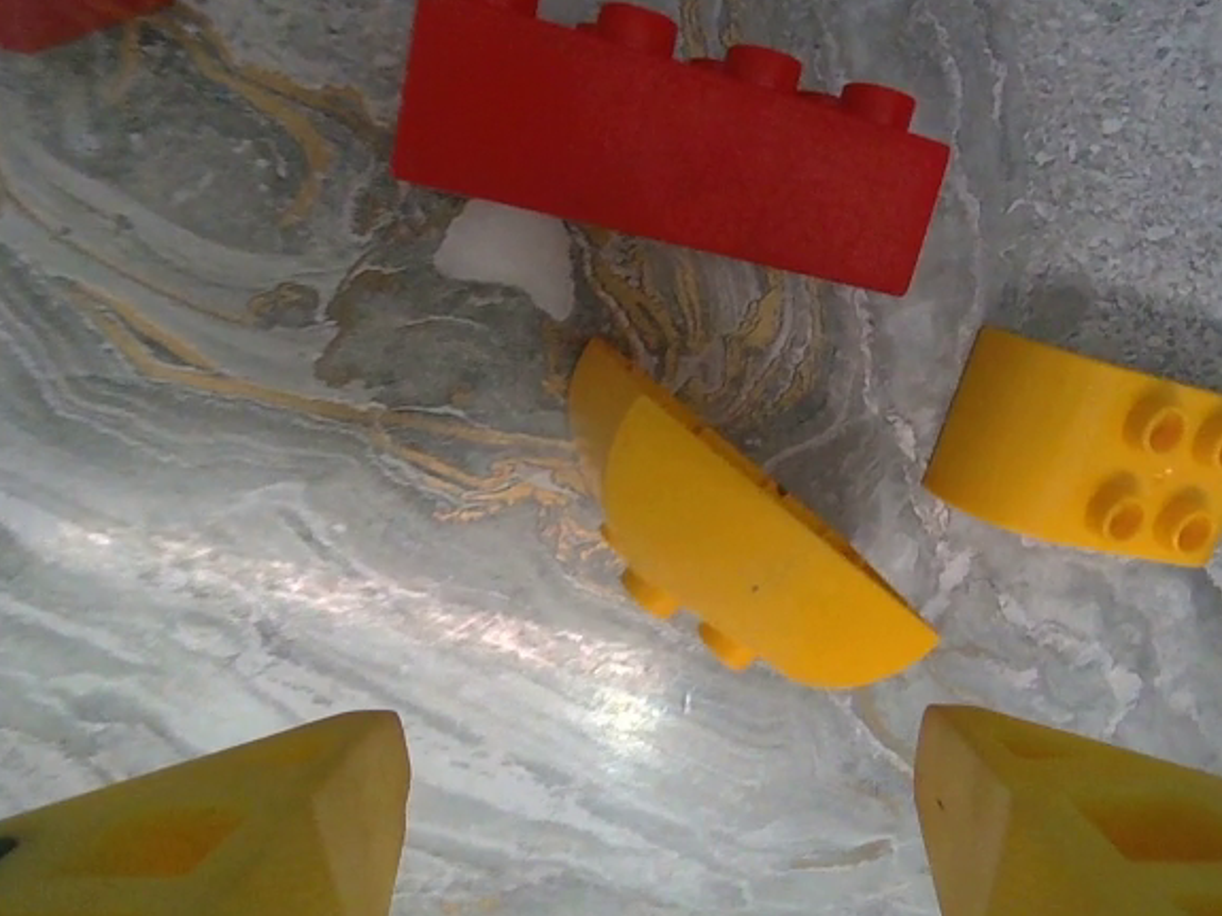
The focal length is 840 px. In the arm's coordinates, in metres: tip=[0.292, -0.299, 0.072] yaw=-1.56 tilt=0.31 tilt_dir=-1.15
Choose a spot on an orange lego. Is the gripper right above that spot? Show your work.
Orange lego: pixel (1067, 449)
Where the gripper would land: (567, 551)
Gap right in the picture: about 0.081 m
Gap up in the picture: about 0.017 m
Picture right, in the arm's axes = (cos(yaw), sin(yaw)) = (cos(-1.56), sin(-1.56)) = (0.011, -1.000)
Picture up, in the arm's axes = (-sin(yaw), cos(yaw)) = (1.000, 0.011)
Move = gap right * picture right + gap up * picture up = 0.081 * (0.011, -1.000) + 0.017 * (1.000, 0.011) = (0.018, -0.081) m
New position = tip + move = (0.292, -0.299) + (0.018, -0.081) = (0.310, -0.380) m
Distance to move = sqrt(0.018^2 + (-0.081)^2) = 0.083 m
Lined up (within 0.02 m)? 0.083 >= 0.02, so no
